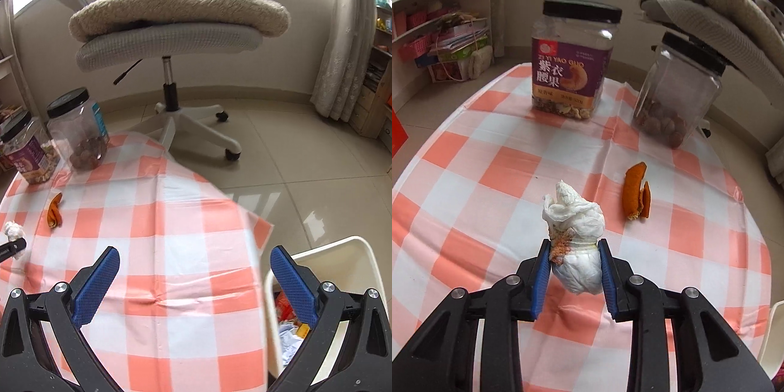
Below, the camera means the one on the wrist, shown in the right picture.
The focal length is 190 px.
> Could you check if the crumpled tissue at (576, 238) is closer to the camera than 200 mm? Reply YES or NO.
YES
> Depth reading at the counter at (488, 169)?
186 mm
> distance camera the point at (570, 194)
115 mm
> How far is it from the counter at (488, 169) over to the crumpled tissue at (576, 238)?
143 mm
